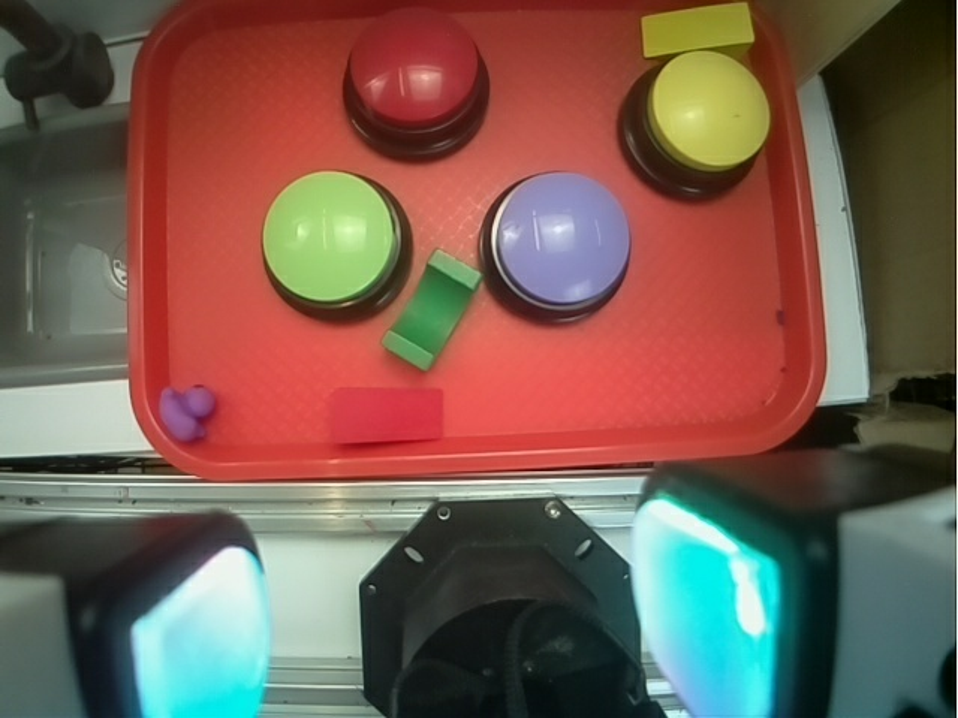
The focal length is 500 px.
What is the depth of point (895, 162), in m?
0.28
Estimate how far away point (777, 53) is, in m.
0.28
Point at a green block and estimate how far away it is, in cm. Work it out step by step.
Location: (416, 337)
Endpoints: (404, 358), (460, 262)
Apparent size = sqrt((460 - 404)^2 + (358 - 262)^2) = 111 px
True size: about 5.8 cm
Depth = focal length * true size / apparent size = 500 * 5.8 / 111 = 26.1 cm
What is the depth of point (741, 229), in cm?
29.3
